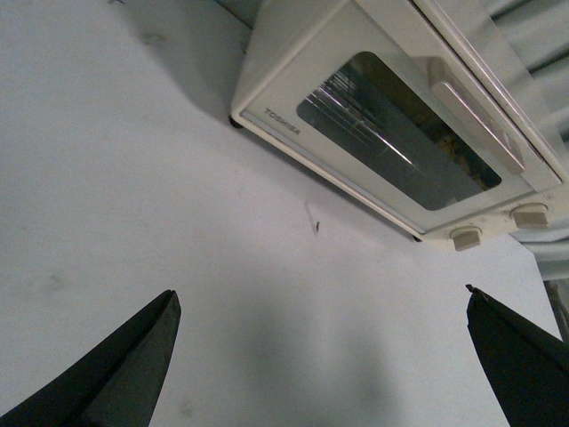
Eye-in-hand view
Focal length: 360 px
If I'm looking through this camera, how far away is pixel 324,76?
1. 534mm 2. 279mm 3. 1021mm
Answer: 2
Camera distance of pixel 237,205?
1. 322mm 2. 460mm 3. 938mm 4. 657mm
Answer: 1
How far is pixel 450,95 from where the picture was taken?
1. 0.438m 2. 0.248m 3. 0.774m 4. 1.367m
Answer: 2
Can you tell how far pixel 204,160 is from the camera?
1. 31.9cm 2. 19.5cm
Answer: 1
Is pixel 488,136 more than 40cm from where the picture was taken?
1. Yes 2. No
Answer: 2
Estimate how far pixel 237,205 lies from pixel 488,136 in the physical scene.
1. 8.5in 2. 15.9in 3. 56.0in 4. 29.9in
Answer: 1
